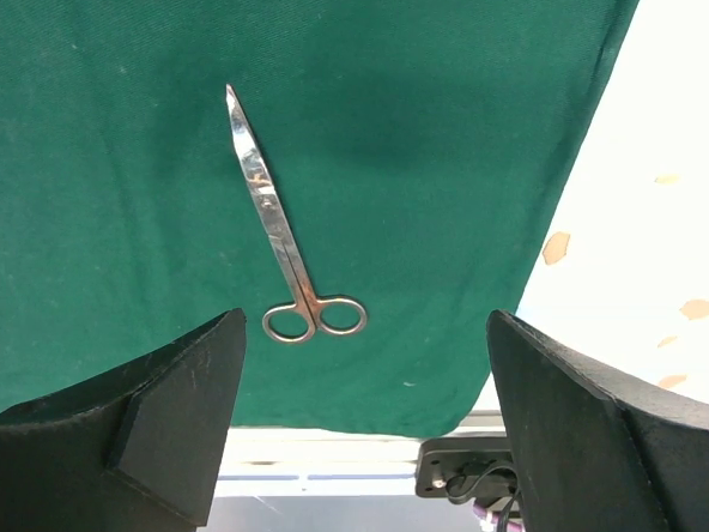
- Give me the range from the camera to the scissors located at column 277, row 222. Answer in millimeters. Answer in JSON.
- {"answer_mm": 205}
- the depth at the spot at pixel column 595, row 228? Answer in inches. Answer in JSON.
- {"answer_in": 8.3}
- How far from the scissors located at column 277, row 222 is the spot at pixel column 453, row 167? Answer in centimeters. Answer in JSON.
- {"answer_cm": 7.8}
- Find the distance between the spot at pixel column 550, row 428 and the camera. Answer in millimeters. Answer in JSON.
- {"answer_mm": 96}
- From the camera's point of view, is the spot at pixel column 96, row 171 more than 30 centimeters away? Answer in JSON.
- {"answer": false}
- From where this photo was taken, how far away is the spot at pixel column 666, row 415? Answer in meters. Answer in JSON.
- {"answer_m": 0.065}
